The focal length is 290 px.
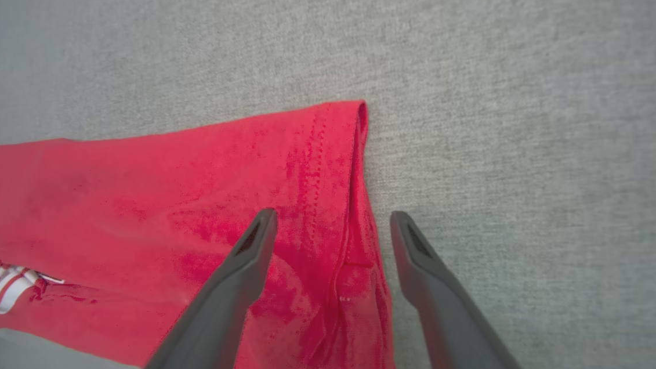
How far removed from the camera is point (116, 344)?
16.4 centimetres

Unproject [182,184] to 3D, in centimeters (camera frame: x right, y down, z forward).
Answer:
(-7.6, 0.0, 14.6)

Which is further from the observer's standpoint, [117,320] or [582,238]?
[117,320]

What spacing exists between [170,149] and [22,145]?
6.45 inches

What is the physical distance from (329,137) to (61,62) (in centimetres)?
22.0

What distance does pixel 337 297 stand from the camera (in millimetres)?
116

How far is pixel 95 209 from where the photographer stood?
172 mm

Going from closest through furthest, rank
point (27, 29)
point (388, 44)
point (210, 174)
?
point (388, 44)
point (210, 174)
point (27, 29)

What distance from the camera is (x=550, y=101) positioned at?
3.86 inches

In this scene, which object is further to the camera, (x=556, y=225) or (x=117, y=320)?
(x=117, y=320)

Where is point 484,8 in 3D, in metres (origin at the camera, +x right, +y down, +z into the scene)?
(0.058, -0.065, 0.105)

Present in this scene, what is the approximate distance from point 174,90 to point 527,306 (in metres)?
0.19

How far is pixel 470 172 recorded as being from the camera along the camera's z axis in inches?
4.19

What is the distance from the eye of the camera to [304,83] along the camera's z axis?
0.419 ft

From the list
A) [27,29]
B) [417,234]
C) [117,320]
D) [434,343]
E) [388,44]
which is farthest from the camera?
[27,29]

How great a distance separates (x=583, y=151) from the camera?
95 millimetres

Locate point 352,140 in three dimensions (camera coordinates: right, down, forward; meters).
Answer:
(0.010, -0.017, 0.111)

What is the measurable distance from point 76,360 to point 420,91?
29.2 cm

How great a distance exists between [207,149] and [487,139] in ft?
0.41

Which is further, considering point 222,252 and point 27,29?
point 27,29

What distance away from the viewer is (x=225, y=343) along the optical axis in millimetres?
63

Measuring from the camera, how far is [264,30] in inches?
5.32
